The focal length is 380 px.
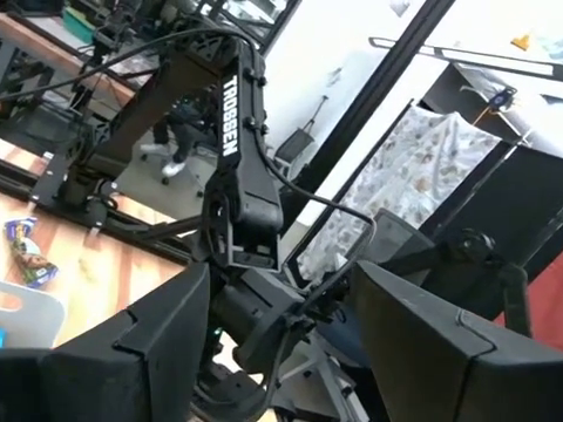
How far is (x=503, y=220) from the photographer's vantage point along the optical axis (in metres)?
1.933

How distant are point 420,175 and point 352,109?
78.13 inches

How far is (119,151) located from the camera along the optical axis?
592 millimetres

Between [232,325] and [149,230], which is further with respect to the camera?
[149,230]

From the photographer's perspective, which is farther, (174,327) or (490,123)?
(490,123)

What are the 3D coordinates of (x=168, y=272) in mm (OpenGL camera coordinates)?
(-208, -113, -681)

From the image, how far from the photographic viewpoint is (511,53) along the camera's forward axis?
8.350 ft

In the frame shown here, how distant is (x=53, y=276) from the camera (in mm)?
471

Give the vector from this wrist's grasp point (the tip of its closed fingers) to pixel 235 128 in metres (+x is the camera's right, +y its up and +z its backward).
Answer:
(-0.050, 0.106, -0.286)

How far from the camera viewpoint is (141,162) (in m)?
3.389

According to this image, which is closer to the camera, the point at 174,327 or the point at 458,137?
the point at 174,327

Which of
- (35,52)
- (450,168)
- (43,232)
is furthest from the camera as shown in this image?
(450,168)

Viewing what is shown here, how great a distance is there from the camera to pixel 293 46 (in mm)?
4448

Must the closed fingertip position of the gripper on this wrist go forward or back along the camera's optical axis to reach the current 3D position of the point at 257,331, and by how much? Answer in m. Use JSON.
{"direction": "forward", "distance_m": 0.199}

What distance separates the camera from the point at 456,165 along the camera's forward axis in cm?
230.7

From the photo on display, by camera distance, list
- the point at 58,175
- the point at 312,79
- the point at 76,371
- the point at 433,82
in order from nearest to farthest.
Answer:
1. the point at 76,371
2. the point at 58,175
3. the point at 433,82
4. the point at 312,79

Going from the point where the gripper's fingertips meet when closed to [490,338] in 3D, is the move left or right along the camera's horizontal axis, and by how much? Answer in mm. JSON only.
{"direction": "right", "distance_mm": 34}

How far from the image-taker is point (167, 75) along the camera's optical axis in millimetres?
498

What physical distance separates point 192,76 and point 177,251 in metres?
0.361

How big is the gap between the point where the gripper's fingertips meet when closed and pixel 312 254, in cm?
299.8

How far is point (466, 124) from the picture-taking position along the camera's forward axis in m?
2.379

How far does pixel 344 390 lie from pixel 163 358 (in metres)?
2.388

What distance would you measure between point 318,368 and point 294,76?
3.437m

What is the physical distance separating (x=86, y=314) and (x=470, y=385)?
20.43 inches

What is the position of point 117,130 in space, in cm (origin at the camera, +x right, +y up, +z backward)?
(-25.0, 12.3, -56.1)

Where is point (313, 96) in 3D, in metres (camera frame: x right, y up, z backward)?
(0.378, 1.377, -4.639)

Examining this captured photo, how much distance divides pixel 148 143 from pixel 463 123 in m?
2.533
